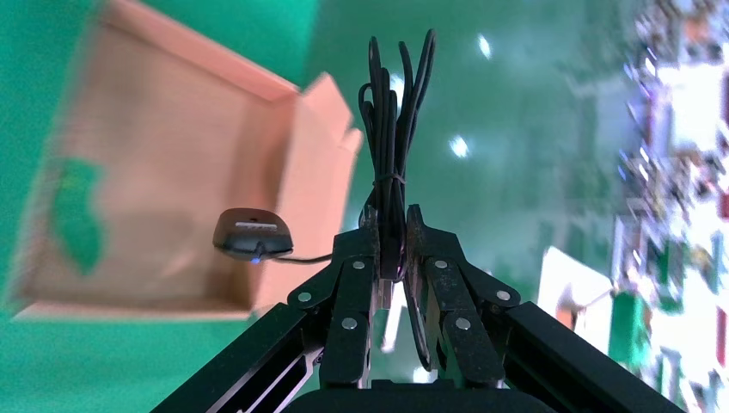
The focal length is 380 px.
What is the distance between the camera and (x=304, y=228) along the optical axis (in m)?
0.439

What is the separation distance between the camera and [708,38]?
254.7 centimetres

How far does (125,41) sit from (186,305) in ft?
0.777

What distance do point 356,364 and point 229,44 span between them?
0.394 meters

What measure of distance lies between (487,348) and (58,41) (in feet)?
1.218

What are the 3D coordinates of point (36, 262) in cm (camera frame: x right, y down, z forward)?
(-24.5, 3.9, 27.6)

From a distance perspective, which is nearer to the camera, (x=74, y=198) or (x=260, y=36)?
(x=74, y=198)

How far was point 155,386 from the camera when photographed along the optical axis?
0.333 m

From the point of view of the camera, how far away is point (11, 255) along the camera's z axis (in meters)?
0.266

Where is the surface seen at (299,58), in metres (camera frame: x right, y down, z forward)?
(-0.081, -0.182, 0.448)

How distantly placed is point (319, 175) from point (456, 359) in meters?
0.396

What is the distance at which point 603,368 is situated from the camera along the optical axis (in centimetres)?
7.5

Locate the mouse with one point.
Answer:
(252, 235)

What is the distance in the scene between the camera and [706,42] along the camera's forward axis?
255.2 centimetres

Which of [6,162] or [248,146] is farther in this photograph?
[248,146]

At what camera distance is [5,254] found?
264 mm

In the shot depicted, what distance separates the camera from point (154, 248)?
1.088 feet

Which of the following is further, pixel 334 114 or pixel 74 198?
pixel 334 114
